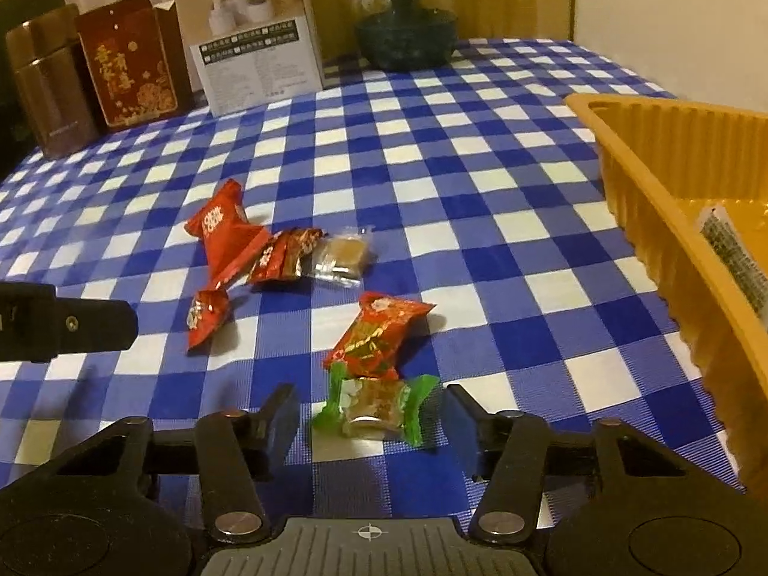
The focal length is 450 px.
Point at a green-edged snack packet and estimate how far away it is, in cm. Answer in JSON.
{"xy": [365, 408], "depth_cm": 16.1}
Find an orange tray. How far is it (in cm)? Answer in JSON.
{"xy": [671, 159], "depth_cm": 23.8}
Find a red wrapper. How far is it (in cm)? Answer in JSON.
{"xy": [368, 348], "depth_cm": 18.0}
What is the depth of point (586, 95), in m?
0.23
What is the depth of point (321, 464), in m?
0.16
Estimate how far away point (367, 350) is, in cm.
18.0
